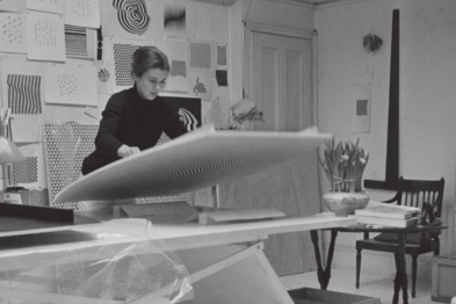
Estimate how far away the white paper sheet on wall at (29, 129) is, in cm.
493.8
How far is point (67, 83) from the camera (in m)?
5.125
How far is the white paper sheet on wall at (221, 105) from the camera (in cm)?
610.2
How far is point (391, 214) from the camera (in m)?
4.141
